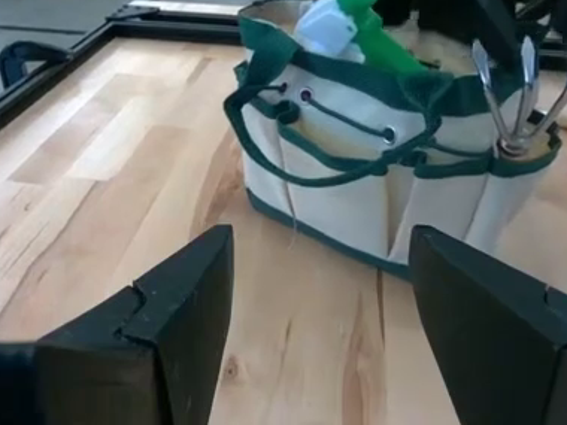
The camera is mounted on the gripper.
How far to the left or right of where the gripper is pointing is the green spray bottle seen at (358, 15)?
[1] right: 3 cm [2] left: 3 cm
1

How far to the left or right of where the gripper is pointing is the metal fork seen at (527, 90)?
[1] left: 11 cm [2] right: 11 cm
2

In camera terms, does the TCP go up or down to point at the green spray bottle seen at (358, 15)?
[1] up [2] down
1

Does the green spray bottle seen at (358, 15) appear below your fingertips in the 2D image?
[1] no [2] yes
1

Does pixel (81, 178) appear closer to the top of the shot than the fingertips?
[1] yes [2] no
1

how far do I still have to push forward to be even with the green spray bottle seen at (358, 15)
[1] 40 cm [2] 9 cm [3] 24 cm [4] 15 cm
4

